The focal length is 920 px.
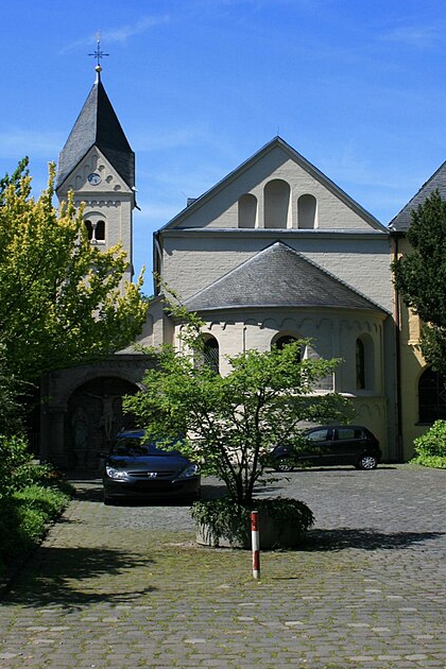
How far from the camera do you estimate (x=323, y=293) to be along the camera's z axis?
107 ft

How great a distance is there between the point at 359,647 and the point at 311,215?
3024cm

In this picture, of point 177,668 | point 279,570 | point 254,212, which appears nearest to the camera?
point 177,668

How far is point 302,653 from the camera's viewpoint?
6641mm

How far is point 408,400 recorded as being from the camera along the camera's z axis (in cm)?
3531

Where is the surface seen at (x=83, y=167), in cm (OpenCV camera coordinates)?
(-587, -703, 3850)

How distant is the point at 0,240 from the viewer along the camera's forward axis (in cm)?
2024

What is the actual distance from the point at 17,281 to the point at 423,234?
1594 centimetres

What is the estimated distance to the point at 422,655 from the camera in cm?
655

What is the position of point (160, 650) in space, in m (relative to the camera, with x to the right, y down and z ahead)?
(-0.46, 2.32, 6.76)

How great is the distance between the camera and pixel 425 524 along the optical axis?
14.8 metres

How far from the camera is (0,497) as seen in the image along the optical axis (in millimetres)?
13266

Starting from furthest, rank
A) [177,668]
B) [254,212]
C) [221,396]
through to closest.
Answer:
[254,212] → [221,396] → [177,668]

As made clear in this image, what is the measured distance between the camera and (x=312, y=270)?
3409 cm

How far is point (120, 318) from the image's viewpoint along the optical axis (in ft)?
76.1

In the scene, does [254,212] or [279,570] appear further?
[254,212]

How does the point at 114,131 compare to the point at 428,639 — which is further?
the point at 114,131

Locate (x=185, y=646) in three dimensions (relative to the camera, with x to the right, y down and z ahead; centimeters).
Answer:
(-28, 233, 687)

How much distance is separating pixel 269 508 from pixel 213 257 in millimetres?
23399

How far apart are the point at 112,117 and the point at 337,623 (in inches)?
1408

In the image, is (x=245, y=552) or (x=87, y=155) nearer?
(x=245, y=552)

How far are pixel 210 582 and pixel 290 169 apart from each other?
2784 centimetres

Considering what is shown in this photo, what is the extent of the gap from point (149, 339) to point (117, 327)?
1154 centimetres
